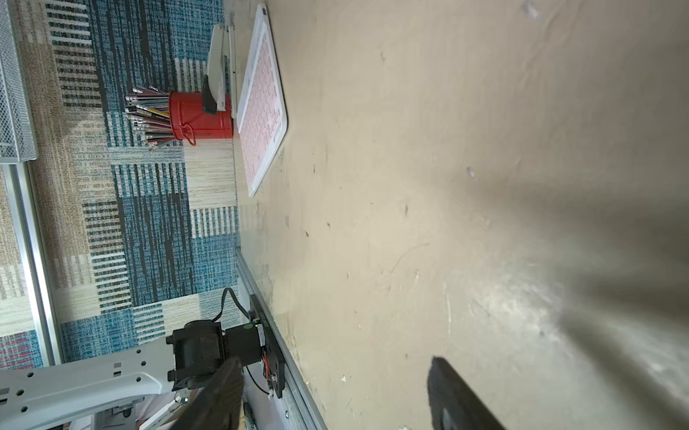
Query: how far is the point at x=105, y=315 from the point at x=38, y=76 in real life
(Unit: cm) Answer in a sentence.
Result: The distance from the point at x=38, y=76 to the point at x=105, y=315 is 49.0 centimeters.
Query: Give the depth of the point at x=512, y=81 relative to the camera. (Unit: cm) Answer in a sentence.
Result: Along the camera's viewing axis, the point at x=512, y=81 is 10.3 centimeters out.
Query: Could you estimate how far the point at x=38, y=76 is from the camera in cm? Answer in a sentence.
Result: The distance between the camera and the point at x=38, y=76 comes out to 53.3 centimeters.
Query: What's the camera depth reading for the point at x=0, y=366 in cm? Answer in a sentence.
Result: The camera sees the point at x=0, y=366 at a depth of 60.3 centimeters.
Query: I need to know which is nearer the camera, the point at x=590, y=132 or the point at x=446, y=244. Answer in a sentence.
Result: Between the point at x=590, y=132 and the point at x=446, y=244, the lens is nearest to the point at x=590, y=132.
Query: Compute the depth of the point at x=105, y=315 in camera coordinates. (Unit: cm) Answer in a sentence.
Result: In camera coordinates, the point at x=105, y=315 has a depth of 68.1 centimeters.
Query: What's the depth to the point at x=156, y=191 in cm? Answer in a sentence.
Result: The range from the camera to the point at x=156, y=191 is 67.4 centimeters.
